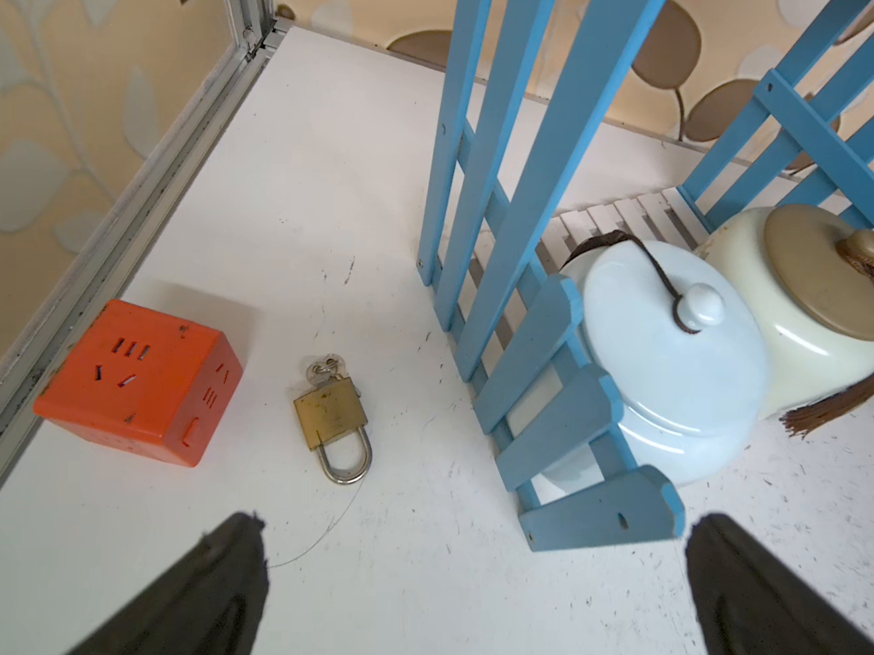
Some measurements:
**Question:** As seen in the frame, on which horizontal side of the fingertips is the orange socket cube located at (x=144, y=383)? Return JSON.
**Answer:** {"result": "left"}

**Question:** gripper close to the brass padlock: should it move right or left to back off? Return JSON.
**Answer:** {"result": "right"}

